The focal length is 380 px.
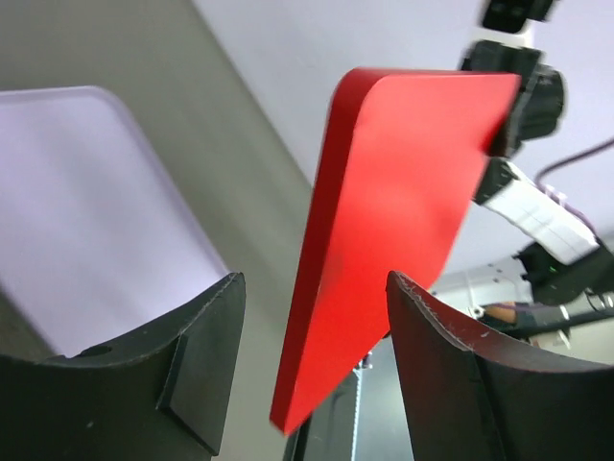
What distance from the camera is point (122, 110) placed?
17.33 inches

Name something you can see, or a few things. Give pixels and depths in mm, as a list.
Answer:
- lid [393, 222]: 196 mm

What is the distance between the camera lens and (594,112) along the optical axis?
0.73 m

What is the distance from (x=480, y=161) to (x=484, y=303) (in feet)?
1.27

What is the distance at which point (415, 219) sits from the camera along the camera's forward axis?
225 millimetres

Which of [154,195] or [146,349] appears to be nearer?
[146,349]

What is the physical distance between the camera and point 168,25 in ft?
1.99

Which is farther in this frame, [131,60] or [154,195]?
[131,60]

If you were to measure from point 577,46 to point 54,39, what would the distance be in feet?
2.69

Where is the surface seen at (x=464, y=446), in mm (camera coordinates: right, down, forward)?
(30, 42, 73)

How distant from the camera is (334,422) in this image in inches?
23.31

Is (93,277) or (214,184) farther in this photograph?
(214,184)

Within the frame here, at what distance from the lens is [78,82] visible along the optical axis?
0.41m

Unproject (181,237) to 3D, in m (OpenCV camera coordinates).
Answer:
(-0.159, 0.008, 0.459)

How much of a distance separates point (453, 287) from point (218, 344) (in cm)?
58.4

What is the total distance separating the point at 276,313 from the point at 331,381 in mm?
349

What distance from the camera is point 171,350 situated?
76mm

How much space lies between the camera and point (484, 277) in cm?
61.2
